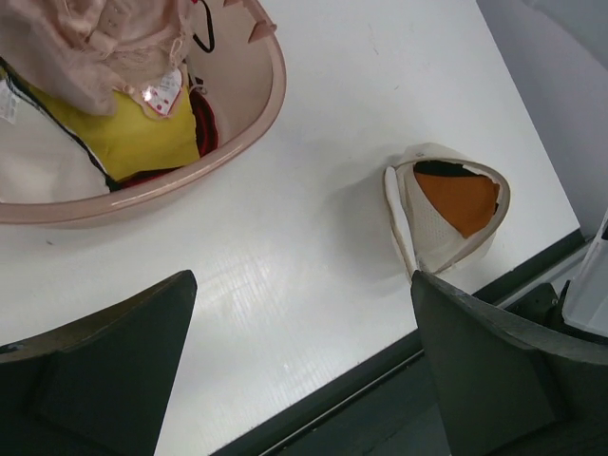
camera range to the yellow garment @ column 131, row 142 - 347 millimetres
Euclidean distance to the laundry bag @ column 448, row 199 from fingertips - 378 millimetres
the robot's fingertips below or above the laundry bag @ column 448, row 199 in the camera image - below
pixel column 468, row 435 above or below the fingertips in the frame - below
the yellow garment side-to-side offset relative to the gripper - left by 163 millimetres
